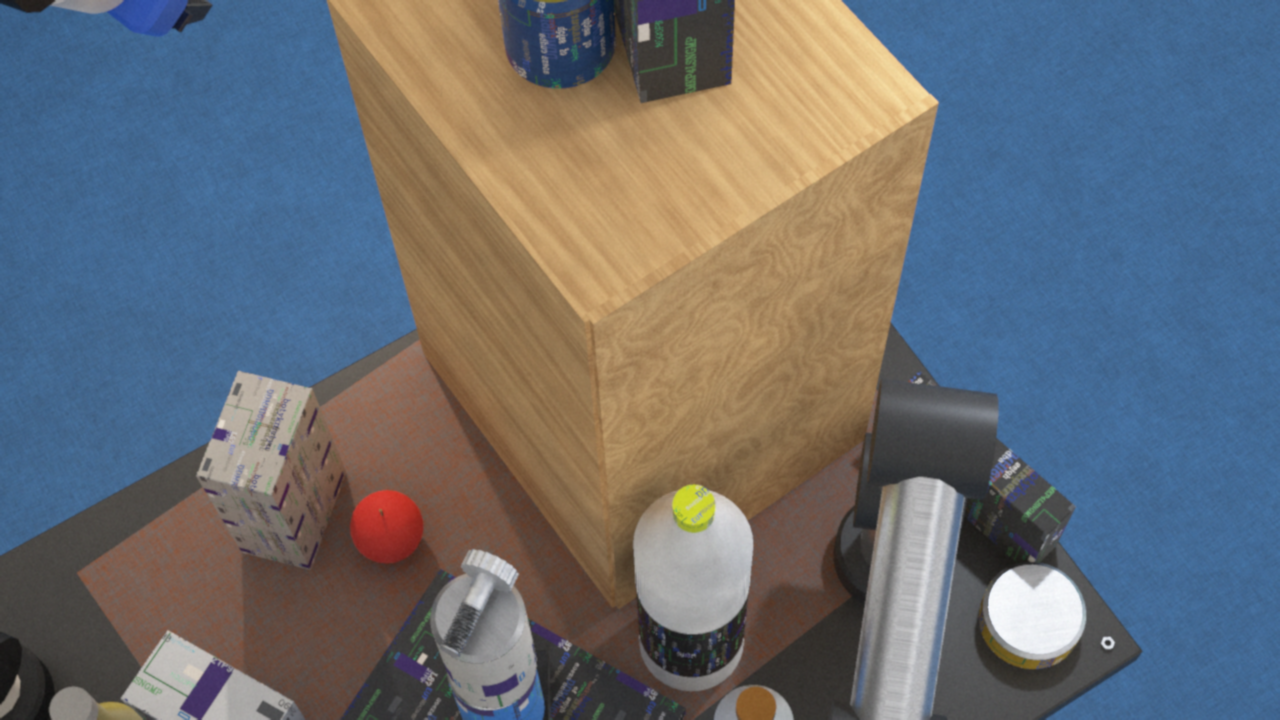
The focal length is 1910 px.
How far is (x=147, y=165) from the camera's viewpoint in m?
2.687

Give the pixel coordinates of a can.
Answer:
(1032,615)

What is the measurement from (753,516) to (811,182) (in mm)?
535

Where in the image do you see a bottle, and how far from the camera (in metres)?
(692, 587), 1.375 metres

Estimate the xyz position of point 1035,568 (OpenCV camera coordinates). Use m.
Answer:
(0.331, 0.174, 1.597)

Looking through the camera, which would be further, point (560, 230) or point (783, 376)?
point (783, 376)

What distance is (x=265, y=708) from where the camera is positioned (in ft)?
4.981

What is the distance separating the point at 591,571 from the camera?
63.55 inches

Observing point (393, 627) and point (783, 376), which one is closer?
point (783, 376)

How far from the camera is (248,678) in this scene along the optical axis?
1.529 meters

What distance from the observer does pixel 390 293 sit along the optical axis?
2590 millimetres

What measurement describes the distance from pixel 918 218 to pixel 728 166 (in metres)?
1.475

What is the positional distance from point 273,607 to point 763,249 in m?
0.636

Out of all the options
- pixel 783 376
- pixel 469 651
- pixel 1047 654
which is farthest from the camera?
pixel 1047 654

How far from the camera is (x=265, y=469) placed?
1.497 m

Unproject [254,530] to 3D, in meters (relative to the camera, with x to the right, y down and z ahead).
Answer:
(-0.320, 0.141, 1.585)

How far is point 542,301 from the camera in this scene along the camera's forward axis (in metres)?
1.209

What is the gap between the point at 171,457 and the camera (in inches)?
98.05

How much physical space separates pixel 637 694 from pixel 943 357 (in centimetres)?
107.9
